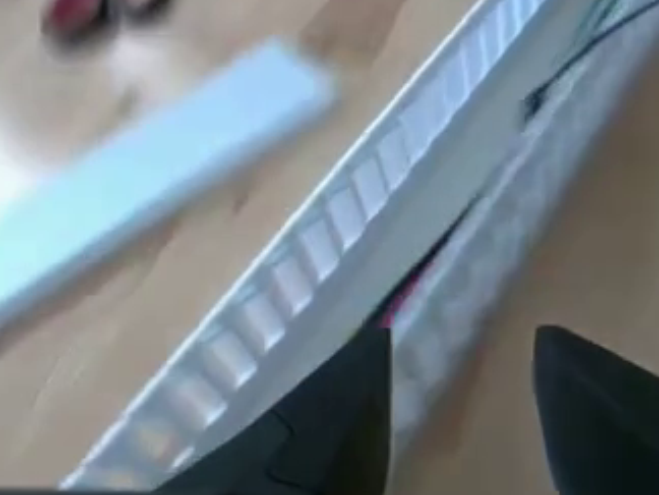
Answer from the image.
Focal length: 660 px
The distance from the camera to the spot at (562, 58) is twenty-eight centimetres.
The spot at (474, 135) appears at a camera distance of twenty-five centimetres.
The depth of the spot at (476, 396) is nineteen centimetres.
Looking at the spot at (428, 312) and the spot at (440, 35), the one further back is the spot at (440, 35).
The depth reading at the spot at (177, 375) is eighteen centimetres.
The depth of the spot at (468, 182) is twenty-five centimetres.
